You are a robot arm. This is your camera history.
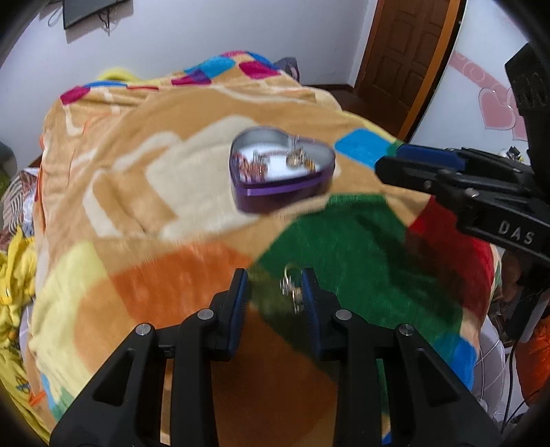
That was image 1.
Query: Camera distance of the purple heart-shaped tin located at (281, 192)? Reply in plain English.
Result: Maybe 6.4 inches.
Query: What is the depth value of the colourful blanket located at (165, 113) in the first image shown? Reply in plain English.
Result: It's roughly 9.0 inches from the lens.
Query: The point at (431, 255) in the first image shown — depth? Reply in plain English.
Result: I'd say 6.1 inches.
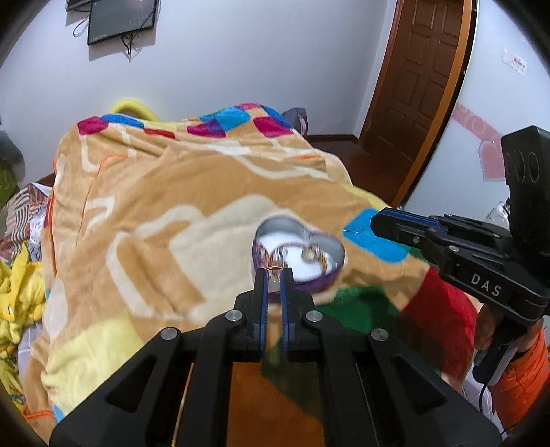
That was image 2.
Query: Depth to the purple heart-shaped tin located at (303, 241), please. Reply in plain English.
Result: The camera is 9.6 inches from the purple heart-shaped tin located at (303, 241).
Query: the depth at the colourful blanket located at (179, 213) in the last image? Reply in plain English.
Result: About 9.9 inches.
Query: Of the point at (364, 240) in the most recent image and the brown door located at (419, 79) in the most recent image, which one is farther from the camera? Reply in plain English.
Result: That's the brown door located at (419, 79) in the most recent image.
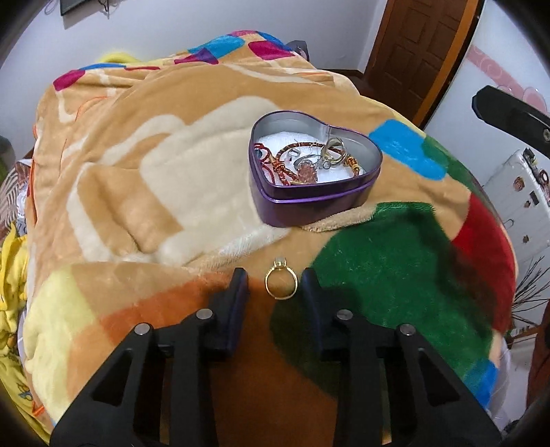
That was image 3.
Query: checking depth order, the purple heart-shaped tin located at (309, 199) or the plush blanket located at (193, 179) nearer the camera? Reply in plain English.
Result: The purple heart-shaped tin is closest.
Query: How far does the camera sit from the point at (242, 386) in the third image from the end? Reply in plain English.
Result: Depth: 3.2 inches.
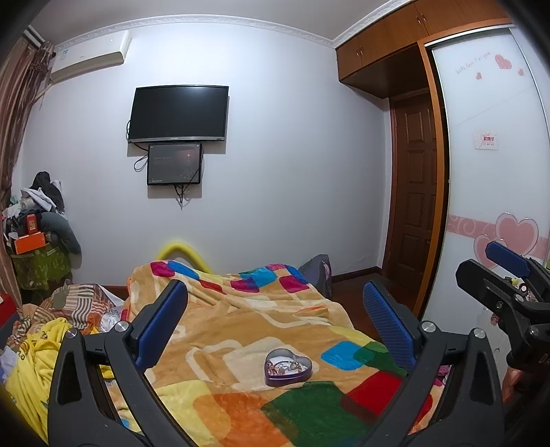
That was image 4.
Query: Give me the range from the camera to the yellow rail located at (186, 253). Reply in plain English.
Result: Its depth is about 56.7 inches.
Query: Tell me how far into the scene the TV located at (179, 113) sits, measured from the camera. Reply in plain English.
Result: That's 48.3 inches.
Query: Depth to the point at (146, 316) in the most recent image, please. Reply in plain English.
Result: Approximately 3.0 inches.
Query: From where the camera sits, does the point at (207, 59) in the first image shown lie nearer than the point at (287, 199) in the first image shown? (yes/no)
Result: No
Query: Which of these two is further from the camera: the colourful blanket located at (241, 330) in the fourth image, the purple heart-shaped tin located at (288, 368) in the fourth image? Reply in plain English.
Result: the colourful blanket
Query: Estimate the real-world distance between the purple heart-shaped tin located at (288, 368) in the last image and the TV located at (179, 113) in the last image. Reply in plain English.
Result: About 60.2 inches.
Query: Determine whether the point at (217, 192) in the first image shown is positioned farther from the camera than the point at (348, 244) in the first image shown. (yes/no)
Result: Yes
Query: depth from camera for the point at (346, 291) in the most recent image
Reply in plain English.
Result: The camera is 72.1 inches from the point at (346, 291) in the most recent image.
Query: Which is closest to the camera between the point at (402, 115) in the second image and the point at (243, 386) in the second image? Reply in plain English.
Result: It's the point at (243, 386) in the second image.
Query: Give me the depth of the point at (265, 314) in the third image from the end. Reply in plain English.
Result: 3.2 inches or so.
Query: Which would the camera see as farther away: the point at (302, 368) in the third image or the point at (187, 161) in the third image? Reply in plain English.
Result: The point at (187, 161) in the third image, I'd say.
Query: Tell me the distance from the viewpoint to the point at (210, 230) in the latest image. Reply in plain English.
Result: 59.9 inches from the camera.
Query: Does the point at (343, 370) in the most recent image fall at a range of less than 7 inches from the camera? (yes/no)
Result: No
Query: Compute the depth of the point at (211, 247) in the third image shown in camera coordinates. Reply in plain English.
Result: Somewhere near 4.8 inches.
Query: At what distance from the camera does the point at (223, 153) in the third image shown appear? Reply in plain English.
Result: About 6.7 inches from the camera.
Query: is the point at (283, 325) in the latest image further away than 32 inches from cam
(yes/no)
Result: No
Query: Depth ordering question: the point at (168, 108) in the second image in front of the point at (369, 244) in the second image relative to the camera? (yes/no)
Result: No
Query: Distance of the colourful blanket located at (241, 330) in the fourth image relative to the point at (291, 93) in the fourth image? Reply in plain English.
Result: 68.6 inches
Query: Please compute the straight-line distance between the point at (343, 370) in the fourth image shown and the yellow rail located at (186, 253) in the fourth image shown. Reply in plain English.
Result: Just about 53.1 inches.
